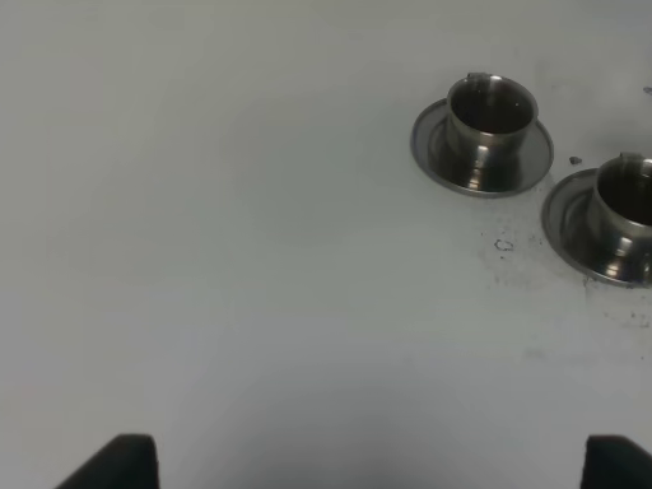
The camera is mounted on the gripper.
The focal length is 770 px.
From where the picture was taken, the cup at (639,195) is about 459 mm away.
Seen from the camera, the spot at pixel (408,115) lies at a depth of 544 mm.
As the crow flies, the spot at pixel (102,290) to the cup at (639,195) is 317 mm.
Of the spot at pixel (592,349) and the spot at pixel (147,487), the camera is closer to the spot at pixel (147,487).
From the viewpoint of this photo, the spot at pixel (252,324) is 422 mm away.
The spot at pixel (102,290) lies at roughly 433 mm from the camera.
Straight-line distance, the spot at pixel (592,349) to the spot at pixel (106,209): 294 mm.
